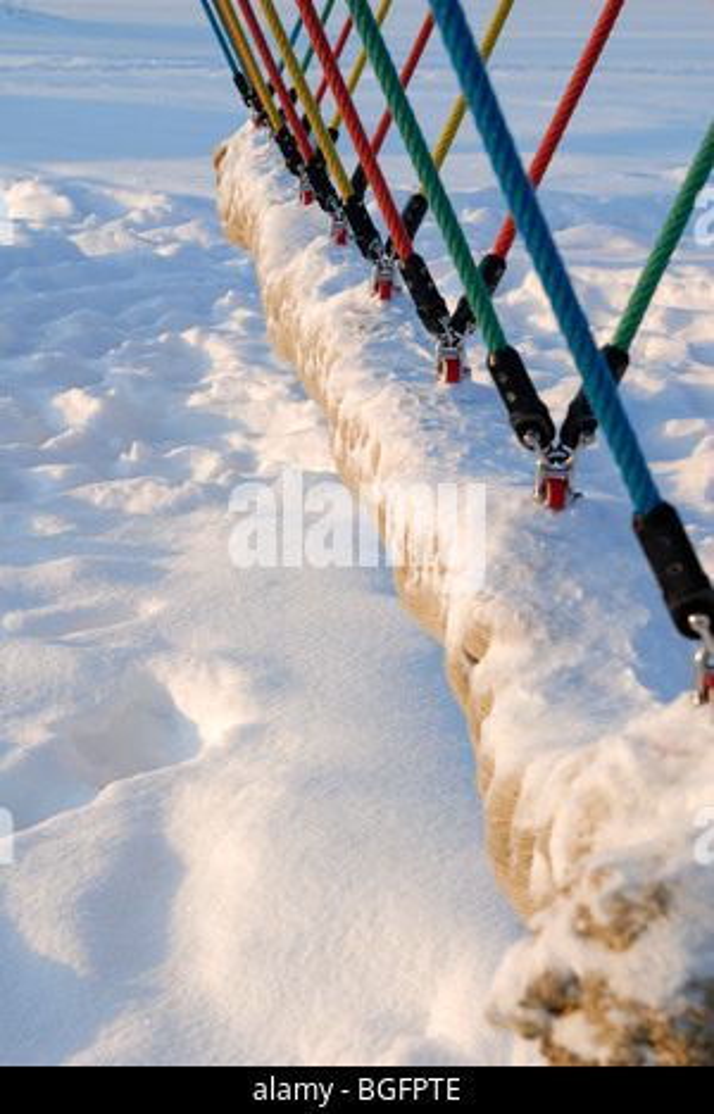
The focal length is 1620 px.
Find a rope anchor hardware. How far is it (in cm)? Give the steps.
Pixel: (555, 472)
Edges: (555, 446), (558, 512)
Apparent size = sqrt((558 - 555)**2 + (512 - 446)**2) = 66 px
Physical size ~ 8.0 cm
Depth = focal length * physical size / apparent size = 1620 * 8.0 / 66 = 196.4 cm
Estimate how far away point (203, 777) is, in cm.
210.0
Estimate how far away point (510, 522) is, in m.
1.937
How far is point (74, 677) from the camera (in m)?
2.317
